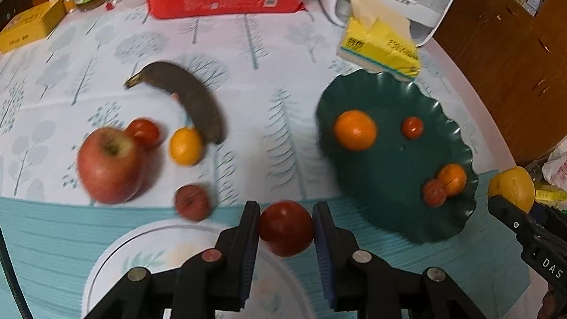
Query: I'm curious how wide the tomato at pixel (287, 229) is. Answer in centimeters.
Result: approximately 2.4 cm
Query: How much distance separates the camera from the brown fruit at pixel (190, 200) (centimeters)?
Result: approximately 18.1 cm
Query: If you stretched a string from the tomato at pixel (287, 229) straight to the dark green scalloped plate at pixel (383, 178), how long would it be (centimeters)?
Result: approximately 18.4 cm
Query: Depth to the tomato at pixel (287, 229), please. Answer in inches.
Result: approximately 4.1 in
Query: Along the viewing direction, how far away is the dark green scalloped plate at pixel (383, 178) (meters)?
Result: approximately 0.253 m
